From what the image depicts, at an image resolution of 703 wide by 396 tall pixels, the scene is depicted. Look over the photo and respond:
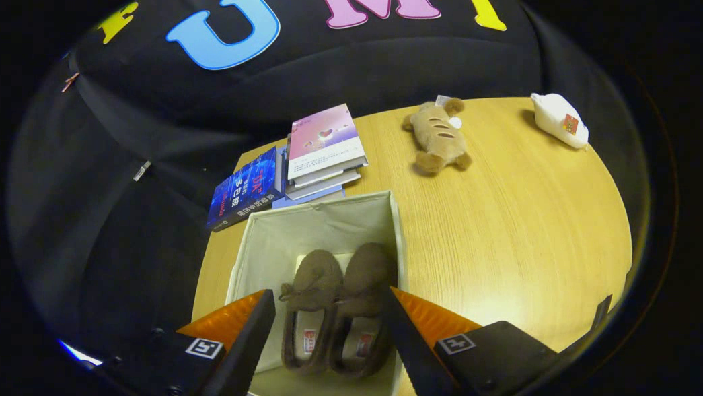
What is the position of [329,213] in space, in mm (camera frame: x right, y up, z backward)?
(-27, -23, -275)

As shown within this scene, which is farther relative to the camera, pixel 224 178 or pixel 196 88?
pixel 224 178

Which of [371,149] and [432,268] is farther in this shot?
[371,149]

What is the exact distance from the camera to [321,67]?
0.532 m

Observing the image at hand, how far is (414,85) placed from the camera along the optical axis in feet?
1.975

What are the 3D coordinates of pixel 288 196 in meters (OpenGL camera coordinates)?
(-0.134, 0.003, -0.456)

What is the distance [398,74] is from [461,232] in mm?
547

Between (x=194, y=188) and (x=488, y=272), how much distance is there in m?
1.007

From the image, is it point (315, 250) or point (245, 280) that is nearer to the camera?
point (245, 280)

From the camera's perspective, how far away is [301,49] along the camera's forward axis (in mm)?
470

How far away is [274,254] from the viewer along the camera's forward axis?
30.5 centimetres

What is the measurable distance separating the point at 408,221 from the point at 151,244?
85.1 cm

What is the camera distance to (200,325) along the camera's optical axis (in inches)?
2.94

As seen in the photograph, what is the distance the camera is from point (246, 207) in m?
0.463

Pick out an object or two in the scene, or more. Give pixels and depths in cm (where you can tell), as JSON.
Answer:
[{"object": "wooden table", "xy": [519, 226]}, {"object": "plush toy", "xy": [438, 135], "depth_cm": 41.4}, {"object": "storage box", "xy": [270, 254], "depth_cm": 29.7}]

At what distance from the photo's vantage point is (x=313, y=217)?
0.282m

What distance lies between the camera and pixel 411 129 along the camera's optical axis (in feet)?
1.783

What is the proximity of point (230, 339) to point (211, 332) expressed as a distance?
12mm
